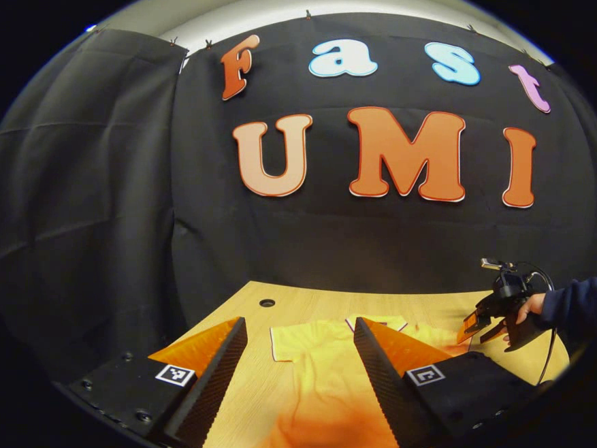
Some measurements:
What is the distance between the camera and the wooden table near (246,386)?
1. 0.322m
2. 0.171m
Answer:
1
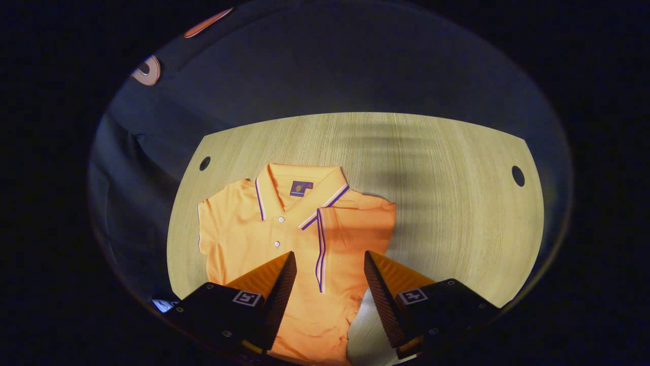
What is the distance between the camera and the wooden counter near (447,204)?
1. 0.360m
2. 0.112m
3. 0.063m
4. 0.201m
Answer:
4
